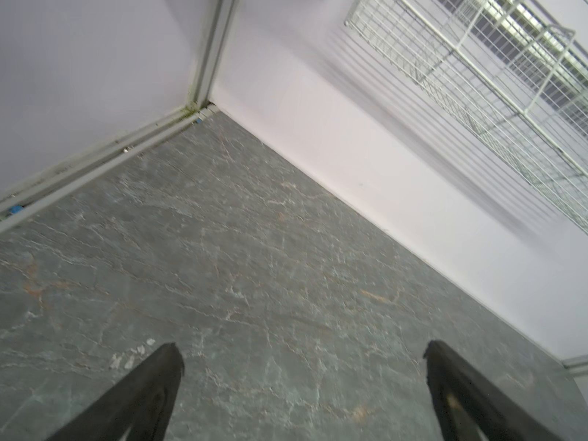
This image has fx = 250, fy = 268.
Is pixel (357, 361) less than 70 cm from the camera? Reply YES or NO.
YES
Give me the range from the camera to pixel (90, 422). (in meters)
0.062
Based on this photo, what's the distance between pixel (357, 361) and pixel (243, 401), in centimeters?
16.9
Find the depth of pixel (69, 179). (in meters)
0.311
